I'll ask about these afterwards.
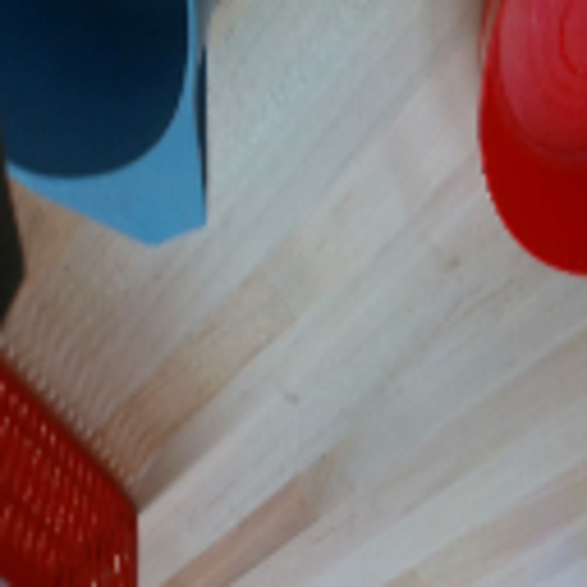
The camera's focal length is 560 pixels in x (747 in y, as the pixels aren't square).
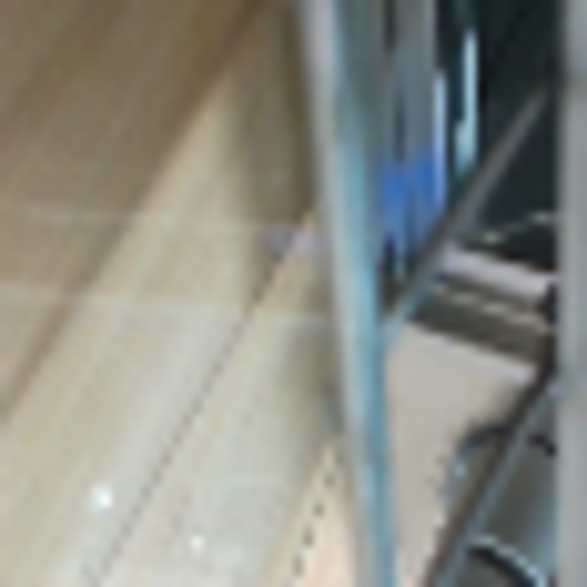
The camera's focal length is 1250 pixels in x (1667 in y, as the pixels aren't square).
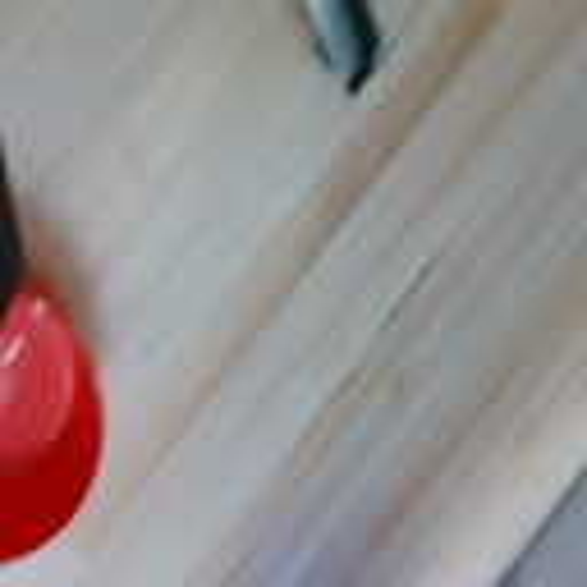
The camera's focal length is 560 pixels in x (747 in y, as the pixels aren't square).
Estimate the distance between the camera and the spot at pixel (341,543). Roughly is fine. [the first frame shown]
0.40 meters

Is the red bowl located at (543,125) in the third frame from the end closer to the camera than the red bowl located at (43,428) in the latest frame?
Yes

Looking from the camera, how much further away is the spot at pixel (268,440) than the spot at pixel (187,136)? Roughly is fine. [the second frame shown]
0.04 meters

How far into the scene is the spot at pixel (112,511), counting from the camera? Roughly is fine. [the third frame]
0.39 meters

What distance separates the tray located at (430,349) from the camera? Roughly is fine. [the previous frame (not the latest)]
0.27 meters

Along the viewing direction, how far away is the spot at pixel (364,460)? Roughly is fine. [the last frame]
0.46 meters

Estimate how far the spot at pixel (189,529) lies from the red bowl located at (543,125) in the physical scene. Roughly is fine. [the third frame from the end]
0.30 meters

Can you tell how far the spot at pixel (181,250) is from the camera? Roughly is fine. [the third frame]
0.35 meters

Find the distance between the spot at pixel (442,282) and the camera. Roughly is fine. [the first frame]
0.30 meters

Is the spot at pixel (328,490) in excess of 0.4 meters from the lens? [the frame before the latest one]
No

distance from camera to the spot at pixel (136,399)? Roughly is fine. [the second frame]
0.23 meters

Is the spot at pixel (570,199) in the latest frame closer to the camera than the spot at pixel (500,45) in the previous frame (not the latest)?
No

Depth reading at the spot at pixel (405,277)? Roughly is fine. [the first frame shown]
0.30 meters

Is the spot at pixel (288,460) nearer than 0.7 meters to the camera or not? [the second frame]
Yes

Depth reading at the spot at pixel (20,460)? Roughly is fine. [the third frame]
0.35 meters

